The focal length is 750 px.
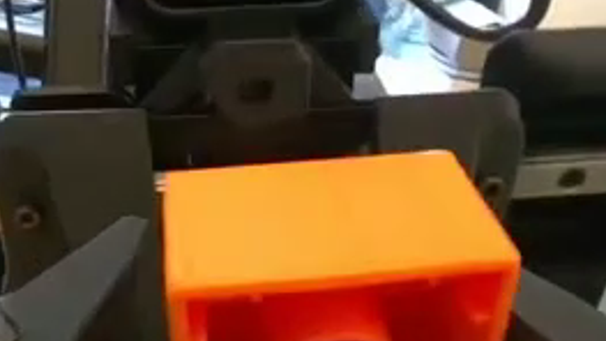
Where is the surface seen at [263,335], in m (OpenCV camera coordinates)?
(-0.004, 0.017, 0.078)

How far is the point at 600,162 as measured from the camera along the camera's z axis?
0.185 metres

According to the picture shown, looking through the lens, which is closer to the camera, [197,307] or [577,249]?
[197,307]

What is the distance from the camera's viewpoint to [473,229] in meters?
0.078

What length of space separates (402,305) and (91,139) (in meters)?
0.093

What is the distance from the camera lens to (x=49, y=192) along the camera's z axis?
6.00 inches

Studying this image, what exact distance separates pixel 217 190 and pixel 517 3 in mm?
3514

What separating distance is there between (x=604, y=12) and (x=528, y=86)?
321.7cm

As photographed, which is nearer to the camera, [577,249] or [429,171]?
[429,171]

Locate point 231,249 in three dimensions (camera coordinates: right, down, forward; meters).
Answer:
(-0.007, 0.008, 0.076)

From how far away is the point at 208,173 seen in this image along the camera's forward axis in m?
0.086

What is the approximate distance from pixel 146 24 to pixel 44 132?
38mm

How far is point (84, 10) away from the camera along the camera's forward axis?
0.503m

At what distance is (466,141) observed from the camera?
0.166m

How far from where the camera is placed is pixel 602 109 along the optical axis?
180 mm

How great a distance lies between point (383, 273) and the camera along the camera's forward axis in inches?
2.93

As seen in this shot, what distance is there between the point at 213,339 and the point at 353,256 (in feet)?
0.057

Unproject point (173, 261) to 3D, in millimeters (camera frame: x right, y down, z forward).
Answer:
(-13, 9, 74)

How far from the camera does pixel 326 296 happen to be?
77mm
